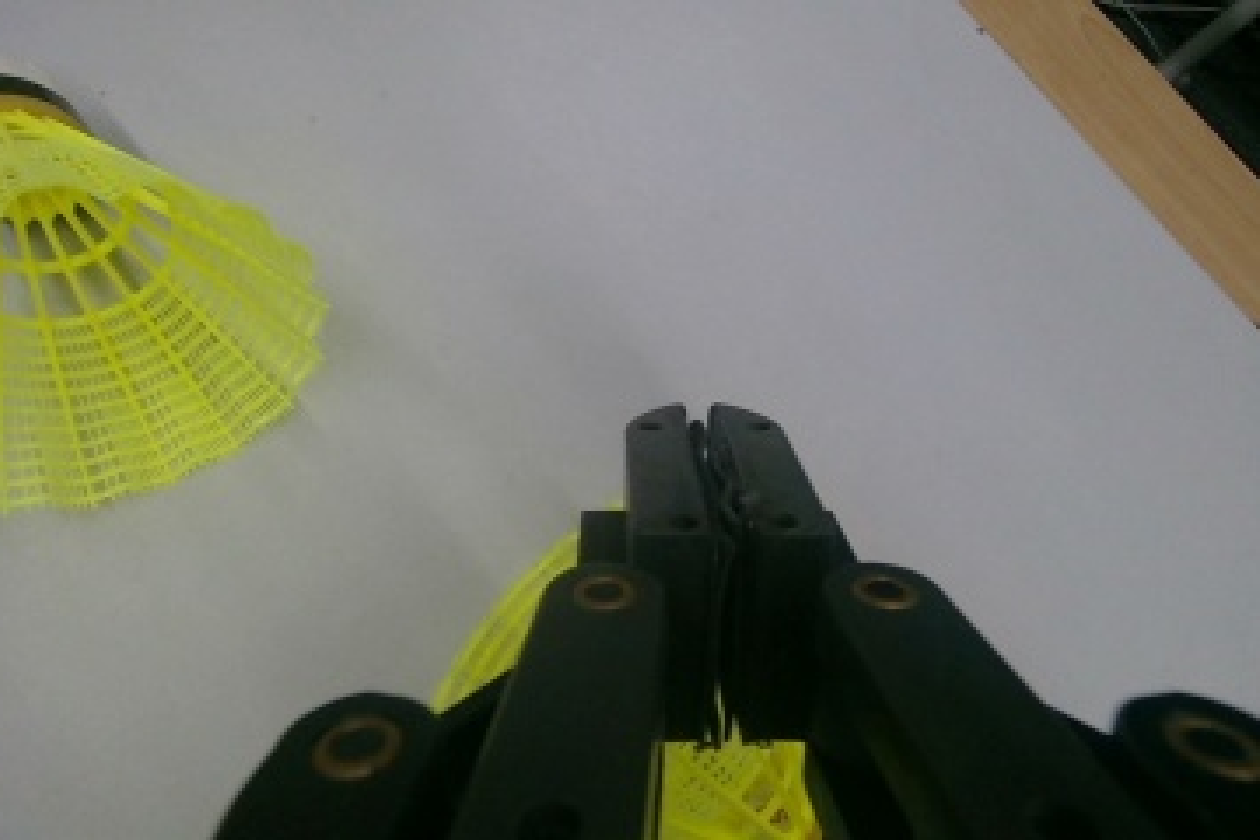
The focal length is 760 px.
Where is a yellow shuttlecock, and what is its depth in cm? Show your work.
Location: (110, 306)
Opposite edges: (108, 148), (108, 498)
Apparent size = 498 − 148 = 350 px
True size ≈ 6.2 cm
Depth = focal length × true size ÷ apparent size = 760 × 6.2 ÷ 350 = 13.5 cm
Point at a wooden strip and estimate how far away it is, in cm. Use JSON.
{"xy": [1223, 215], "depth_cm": 28.3}
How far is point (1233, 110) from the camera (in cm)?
137.5
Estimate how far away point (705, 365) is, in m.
0.183
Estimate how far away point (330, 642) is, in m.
0.142
